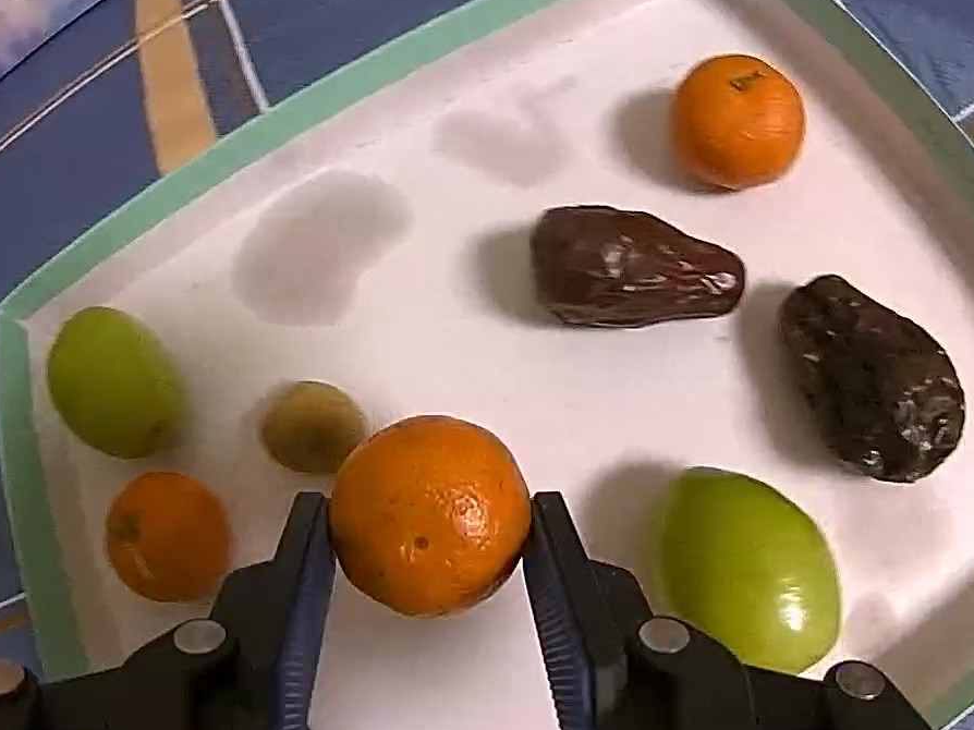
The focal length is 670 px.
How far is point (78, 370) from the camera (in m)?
0.173
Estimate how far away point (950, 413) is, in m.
0.113
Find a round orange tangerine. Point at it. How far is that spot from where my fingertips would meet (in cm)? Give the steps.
Where the fingertips would meet: pixel (427, 524), depth: about 12.9 cm
Round orange tangerine: pixel (431, 530), depth: about 10.1 cm
Ahead = object depth - fingertip depth = 10.1 - 12.9 = -2.8 cm
Right of the fingertips: about 0.0 cm
Down from the fingertips: about -0.7 cm
Distance = sqrt(ahead^2 + right^2 + down^2) = sqrt((-2.8)^2 + 0.0^2 + (-0.7)^2) = 2.9 cm
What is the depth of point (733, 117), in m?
0.151
